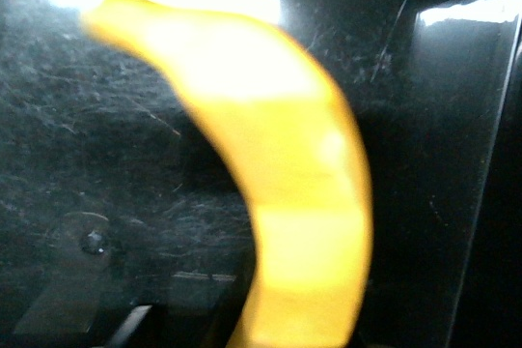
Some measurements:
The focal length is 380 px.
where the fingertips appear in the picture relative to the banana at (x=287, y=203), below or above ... Below.
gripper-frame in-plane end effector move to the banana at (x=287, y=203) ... 16mm to the right / 61mm up.
